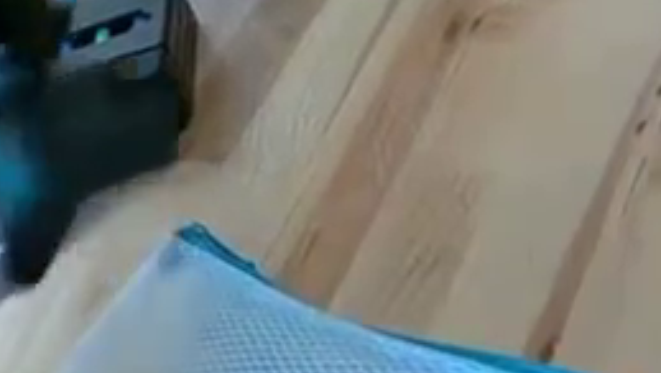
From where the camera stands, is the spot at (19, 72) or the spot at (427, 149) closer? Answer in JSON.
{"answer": "spot at (19, 72)"}
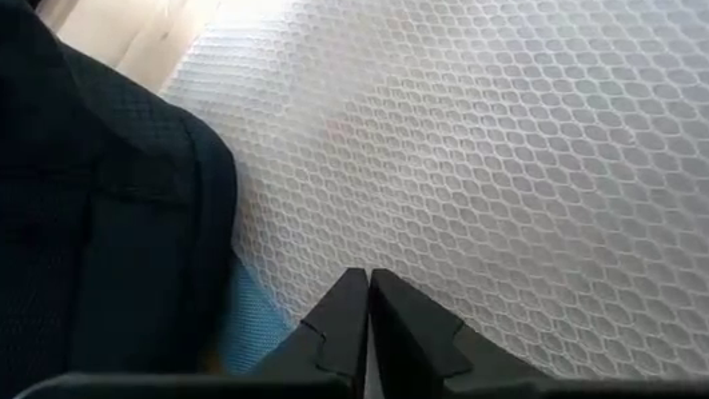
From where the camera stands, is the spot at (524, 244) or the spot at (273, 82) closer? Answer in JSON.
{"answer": "spot at (524, 244)"}
